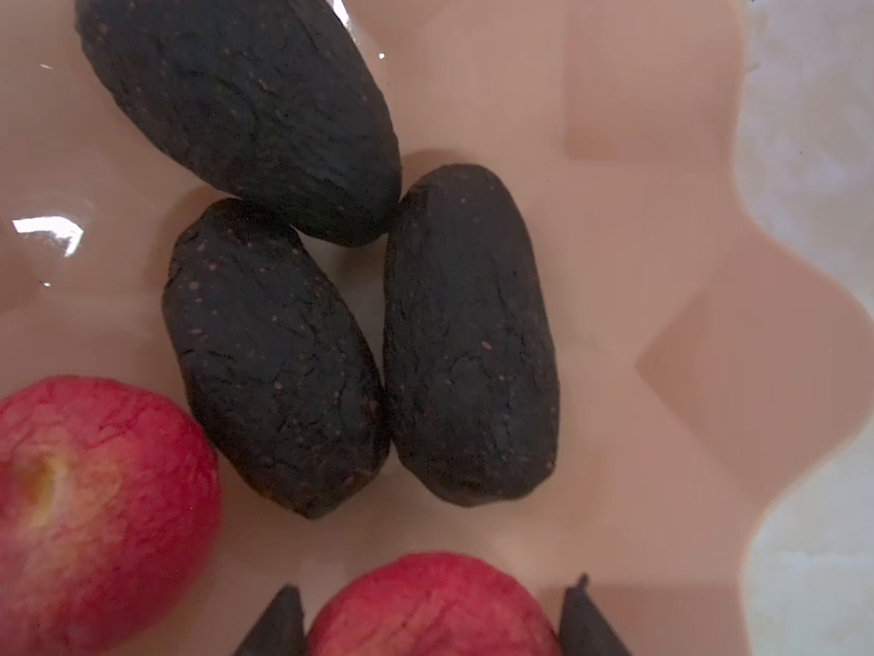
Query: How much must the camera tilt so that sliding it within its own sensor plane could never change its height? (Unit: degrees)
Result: 13 deg.
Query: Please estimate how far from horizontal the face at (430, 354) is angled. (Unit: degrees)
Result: 23 deg.
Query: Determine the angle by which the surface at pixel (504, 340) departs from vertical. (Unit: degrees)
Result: 85 deg.
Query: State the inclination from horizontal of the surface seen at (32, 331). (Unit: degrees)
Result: 46 deg.
